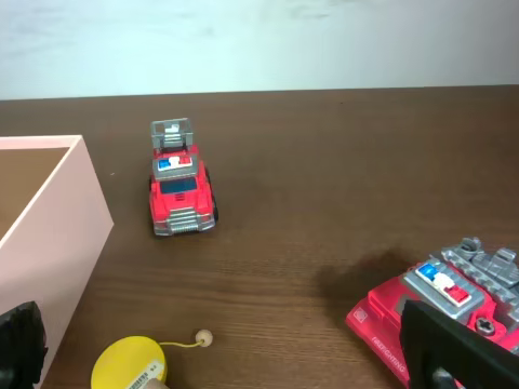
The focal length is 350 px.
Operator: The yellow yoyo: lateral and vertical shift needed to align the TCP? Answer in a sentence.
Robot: You'd go 2.2 inches left and 5.1 inches down.
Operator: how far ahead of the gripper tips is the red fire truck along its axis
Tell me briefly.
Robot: 8.5 inches forward.
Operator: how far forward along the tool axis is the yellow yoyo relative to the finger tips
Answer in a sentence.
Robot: The yellow yoyo is 3.6 inches ahead.
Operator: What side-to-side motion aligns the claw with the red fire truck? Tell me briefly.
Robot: 1.2 inches left, roughly.
